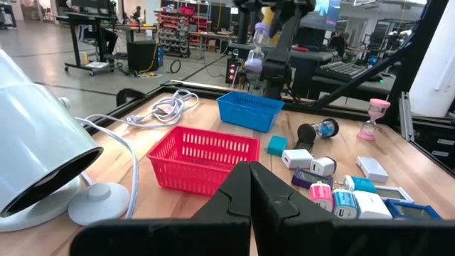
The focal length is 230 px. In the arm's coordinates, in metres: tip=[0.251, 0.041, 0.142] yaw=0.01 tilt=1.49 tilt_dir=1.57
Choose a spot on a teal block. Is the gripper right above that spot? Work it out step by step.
Teal block: pixel (279, 141)
Where the gripper would land: below the picture
Offset right in the picture ≈ 0.107 m
Offset up in the picture ≈ 0.338 m
Picture right, in the arm's axes = (cos(yaw), sin(yaw)) = (cos(0.01), sin(0.01)) = (1.000, 0.010)
Picture up, in the arm's axes = (-sin(yaw), cos(yaw)) = (-0.010, 1.000)
Move = offset right × picture right + offset up × picture up = 0.107 × (1.000, 0.010) + 0.338 × (-0.010, 1.000) = (0.104, 0.339) m
Target = tip + move = (0.251, 0.041) + (0.104, 0.339) = (0.355, 0.380) m
Distance to move = √(0.104² + 0.339²) = 0.355 m
Lined up (within 0.02 m)? 0.355 ≥ 0.02, so no
